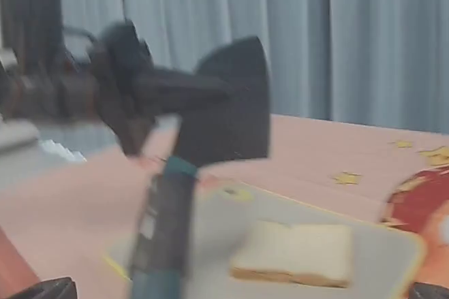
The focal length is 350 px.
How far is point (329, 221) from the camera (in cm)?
35.3
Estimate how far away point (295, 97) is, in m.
1.264
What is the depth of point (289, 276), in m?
0.266
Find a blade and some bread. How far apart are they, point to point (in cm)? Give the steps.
Blade: pixel (234, 129), depth ≈ 26.7 cm
Bread: pixel (279, 253), depth ≈ 29.2 cm
Offset across the image ≈ 11.5 cm
Depth offset = 29.2 − 26.7 = 2.5 cm
Total distance = √(offset across the image² + depth offset²) = √(11.5² + 2.5²) = 11.8 cm
